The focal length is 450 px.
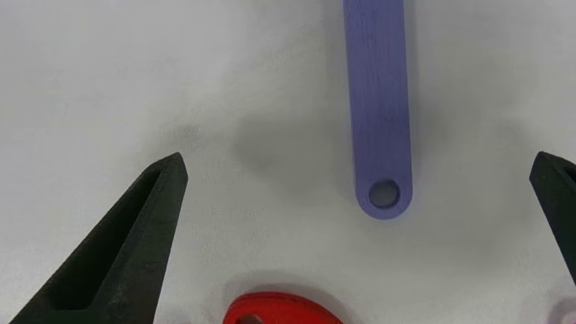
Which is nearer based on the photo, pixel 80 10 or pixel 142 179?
pixel 142 179

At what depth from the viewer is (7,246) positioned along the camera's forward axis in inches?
6.21

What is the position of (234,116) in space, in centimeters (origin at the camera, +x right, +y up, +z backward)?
(-1.7, 1.5, -14.7)

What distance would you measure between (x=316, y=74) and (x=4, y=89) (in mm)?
102

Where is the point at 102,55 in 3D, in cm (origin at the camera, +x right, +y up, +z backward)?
(-5.9, 3.4, -15.0)

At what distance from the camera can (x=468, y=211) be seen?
0.142 metres

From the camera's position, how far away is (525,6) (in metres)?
0.136

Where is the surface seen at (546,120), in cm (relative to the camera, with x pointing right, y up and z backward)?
(8.4, 1.4, -13.8)

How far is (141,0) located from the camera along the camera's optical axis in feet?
0.485

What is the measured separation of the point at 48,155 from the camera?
154 millimetres

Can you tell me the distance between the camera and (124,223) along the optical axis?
3.85 inches

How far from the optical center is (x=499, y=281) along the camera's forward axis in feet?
0.469

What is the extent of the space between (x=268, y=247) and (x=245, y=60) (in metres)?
0.062

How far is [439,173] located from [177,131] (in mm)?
87

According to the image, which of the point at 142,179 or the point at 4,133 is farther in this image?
the point at 4,133

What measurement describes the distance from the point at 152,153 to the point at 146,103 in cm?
1.6

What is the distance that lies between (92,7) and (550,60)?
147 millimetres

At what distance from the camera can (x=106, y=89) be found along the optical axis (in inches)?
5.93

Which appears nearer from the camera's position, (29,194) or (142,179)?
(142,179)

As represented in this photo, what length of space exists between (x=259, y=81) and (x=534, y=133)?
0.091 m

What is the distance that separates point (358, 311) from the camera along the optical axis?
0.486ft
